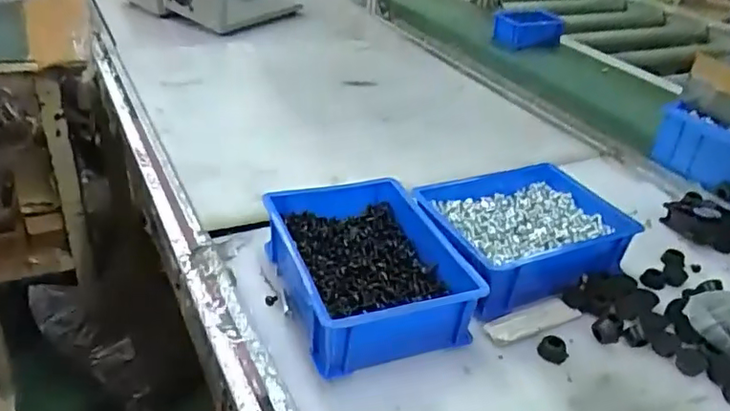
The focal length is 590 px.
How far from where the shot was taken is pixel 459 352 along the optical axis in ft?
1.668

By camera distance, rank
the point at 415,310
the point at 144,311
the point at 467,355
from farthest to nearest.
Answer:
1. the point at 144,311
2. the point at 467,355
3. the point at 415,310

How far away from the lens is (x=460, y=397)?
470mm

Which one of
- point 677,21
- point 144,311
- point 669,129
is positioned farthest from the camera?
point 677,21

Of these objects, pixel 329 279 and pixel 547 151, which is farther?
pixel 547 151

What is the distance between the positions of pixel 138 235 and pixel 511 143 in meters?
1.272

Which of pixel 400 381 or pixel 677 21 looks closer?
pixel 400 381

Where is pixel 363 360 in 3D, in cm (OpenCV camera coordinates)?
(-0.1, 12.4, 46.8)

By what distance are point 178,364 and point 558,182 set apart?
3.136ft

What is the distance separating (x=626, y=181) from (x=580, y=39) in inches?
39.69

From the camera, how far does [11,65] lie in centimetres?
98.1

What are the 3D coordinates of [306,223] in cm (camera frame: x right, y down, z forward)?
(-5.9, 1.8, 58.5)

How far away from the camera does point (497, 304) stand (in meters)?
0.537

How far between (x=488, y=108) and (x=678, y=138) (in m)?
0.267

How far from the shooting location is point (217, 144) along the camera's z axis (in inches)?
30.24

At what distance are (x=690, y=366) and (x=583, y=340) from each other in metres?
0.090

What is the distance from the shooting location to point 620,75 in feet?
3.972

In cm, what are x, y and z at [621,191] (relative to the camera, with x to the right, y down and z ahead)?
(34.1, -1.8, 77.9)

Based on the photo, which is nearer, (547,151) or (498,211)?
(498,211)

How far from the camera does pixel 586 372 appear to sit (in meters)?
0.496

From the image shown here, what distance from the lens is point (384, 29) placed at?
129.4cm

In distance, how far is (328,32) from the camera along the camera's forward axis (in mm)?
1169

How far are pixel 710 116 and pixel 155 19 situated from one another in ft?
3.380
